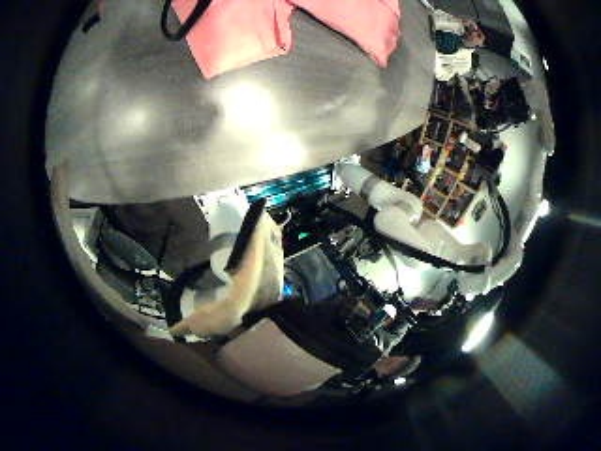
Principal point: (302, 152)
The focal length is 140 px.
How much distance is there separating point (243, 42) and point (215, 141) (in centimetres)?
16.9

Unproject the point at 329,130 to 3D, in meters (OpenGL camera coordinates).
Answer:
(0.064, 0.051, -0.332)

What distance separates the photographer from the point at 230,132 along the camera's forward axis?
0.23 meters

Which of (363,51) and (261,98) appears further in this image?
(363,51)

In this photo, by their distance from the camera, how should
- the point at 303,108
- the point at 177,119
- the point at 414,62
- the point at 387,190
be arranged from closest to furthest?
1. the point at 177,119
2. the point at 303,108
3. the point at 387,190
4. the point at 414,62

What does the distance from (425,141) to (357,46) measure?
2247 millimetres

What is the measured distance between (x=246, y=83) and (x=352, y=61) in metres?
0.24

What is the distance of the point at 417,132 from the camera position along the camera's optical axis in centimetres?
192.0

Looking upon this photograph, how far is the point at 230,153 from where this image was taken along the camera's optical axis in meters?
0.24

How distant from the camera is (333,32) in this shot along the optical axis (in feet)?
0.78

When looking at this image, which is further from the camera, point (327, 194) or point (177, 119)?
point (327, 194)

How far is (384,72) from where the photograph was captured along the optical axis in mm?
349

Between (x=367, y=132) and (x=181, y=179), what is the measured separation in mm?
478

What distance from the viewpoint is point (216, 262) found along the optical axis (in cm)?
19.5

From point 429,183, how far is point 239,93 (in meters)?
2.53

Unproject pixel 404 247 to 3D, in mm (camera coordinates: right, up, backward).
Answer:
(243, -226, -248)

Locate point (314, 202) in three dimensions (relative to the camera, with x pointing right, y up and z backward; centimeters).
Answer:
(4.8, -20.2, -55.6)

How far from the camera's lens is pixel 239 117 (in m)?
0.23

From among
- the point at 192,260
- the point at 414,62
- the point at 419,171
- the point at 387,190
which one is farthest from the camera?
the point at 419,171

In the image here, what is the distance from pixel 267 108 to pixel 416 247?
449mm

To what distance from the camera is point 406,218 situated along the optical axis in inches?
11.13

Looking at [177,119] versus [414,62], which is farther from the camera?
[414,62]

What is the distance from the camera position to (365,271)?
95.54 inches
